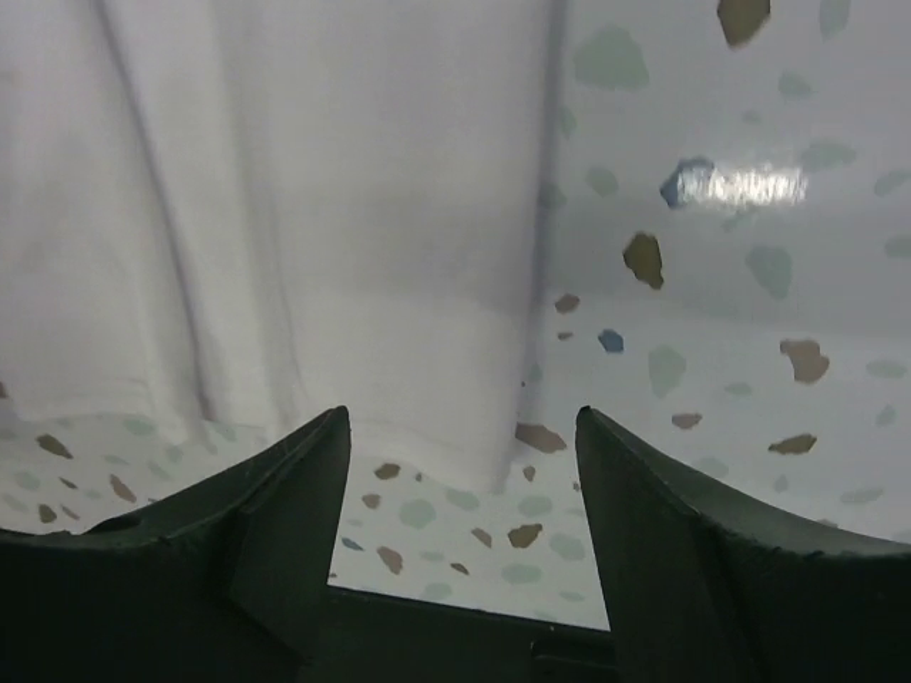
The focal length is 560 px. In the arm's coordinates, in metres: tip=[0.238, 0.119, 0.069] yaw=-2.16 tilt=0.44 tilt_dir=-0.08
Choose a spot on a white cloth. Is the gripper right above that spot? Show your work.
White cloth: pixel (266, 199)
Going straight down, the gripper lands at: (498, 327)
Gap right in the image ~ -0.080 m
Gap up in the image ~ 0.042 m
Image right, in the arm's axes = (cos(yaw), sin(yaw)) = (cos(-2.16), sin(-2.16)) = (-0.556, -0.831)
Image up, in the arm's axes = (-sin(yaw), cos(yaw)) = (0.831, -0.556)
Move = gap right * image right + gap up * image up = -0.080 * (-0.556, -0.831) + 0.042 * (0.831, -0.556) = (0.079, 0.043) m
New position = tip + move = (0.238, 0.119) + (0.079, 0.043) = (0.317, 0.162) m
Length of the move = sqrt(0.079**2 + 0.043**2) = 0.090 m
Lined up (within 0.02 m)? 0.090 >= 0.02, so no
